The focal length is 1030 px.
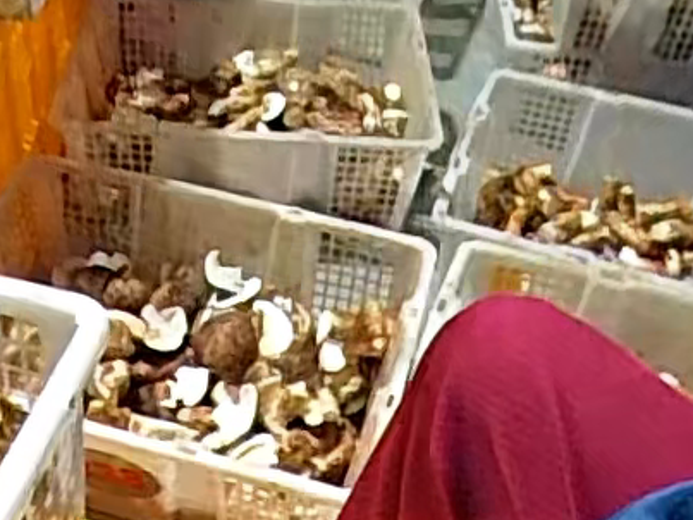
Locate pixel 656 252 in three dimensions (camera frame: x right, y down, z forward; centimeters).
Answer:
(36.0, -0.9, 123.5)

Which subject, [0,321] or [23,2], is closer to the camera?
[0,321]

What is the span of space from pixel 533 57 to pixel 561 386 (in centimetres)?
85.7

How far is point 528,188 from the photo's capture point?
1.328m

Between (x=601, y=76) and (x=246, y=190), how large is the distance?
47.6cm

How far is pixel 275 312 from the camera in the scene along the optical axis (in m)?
1.074

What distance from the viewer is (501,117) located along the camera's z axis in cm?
123.1

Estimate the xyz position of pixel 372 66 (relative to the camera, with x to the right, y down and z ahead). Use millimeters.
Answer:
(36, -271, 1447)

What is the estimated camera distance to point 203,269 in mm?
1077

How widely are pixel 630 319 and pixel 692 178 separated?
1.242 feet

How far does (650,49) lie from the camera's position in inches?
49.41

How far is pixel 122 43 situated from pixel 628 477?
1.066 m

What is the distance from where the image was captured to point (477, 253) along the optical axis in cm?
103.9

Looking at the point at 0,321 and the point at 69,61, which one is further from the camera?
the point at 69,61

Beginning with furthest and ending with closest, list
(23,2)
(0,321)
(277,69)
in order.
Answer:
(277,69), (23,2), (0,321)

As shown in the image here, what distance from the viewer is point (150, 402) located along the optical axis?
1007 millimetres

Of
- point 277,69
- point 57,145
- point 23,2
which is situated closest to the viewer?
point 23,2

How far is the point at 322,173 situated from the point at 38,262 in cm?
34.6

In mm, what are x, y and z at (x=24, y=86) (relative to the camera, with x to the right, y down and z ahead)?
(-373, -201, 1171)

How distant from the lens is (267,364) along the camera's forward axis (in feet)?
3.302

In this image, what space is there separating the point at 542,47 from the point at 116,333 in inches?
26.30

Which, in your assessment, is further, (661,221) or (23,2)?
(661,221)

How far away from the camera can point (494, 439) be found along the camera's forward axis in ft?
1.884
